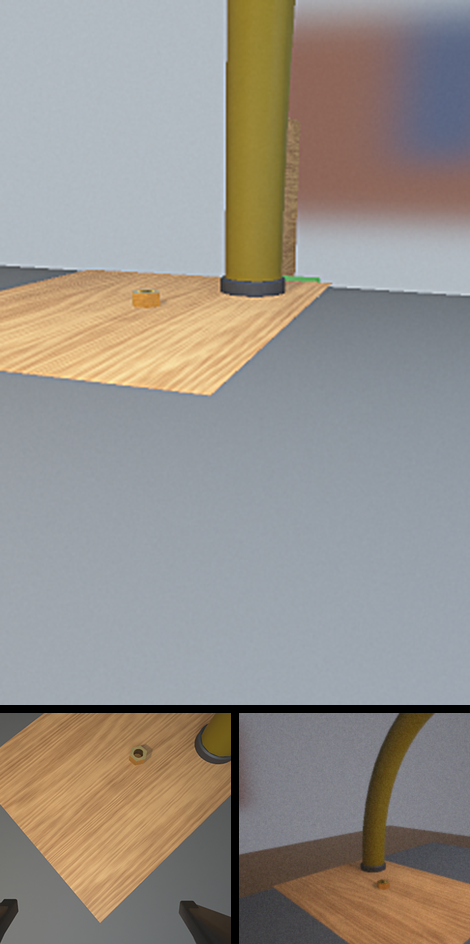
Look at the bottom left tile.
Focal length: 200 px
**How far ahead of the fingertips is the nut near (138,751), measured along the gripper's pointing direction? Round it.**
0.36 m.

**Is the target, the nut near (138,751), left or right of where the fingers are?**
Pretty sure it's right.

